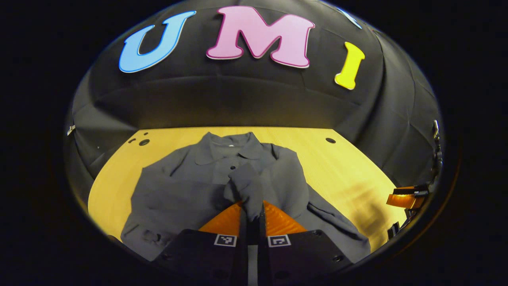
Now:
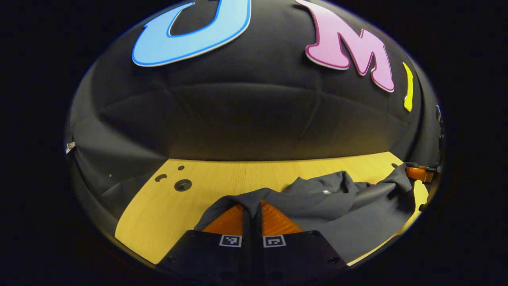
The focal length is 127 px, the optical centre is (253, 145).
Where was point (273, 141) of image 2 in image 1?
[196, 111]
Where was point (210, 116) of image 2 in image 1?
[160, 98]
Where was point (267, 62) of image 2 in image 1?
[185, 64]
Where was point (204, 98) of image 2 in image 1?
[156, 88]
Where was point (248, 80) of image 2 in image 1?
[176, 76]
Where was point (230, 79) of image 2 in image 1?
[167, 76]
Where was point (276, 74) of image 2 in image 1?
[190, 70]
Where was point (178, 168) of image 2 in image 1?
[144, 134]
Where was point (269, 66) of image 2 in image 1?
[186, 66]
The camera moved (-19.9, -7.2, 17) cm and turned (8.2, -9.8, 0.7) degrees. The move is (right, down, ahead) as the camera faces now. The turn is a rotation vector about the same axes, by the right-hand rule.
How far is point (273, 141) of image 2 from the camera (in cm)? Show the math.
Same point in image 1: (196, 111)
Lens distortion: too large to triangulate
Depth ≈ 33.4 cm
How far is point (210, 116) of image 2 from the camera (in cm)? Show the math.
Same point in image 1: (160, 98)
Lens distortion: too large to triangulate
Depth ≈ 27.4 cm
